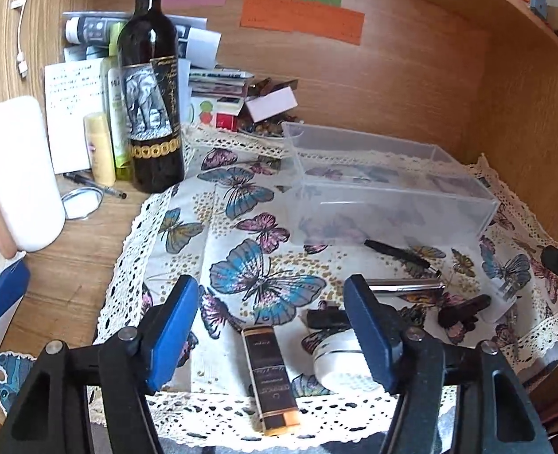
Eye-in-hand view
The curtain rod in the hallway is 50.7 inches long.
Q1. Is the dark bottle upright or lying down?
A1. The dark bottle is standing upright.

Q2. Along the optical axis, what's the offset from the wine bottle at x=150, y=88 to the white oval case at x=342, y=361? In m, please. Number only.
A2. -0.093

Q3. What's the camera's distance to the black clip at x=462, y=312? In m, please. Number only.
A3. 0.197

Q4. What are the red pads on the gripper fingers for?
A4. The pads are blue, not red.

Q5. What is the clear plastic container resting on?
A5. Cloth

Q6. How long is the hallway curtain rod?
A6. The hallway curtain rod is 50.7 inches long.

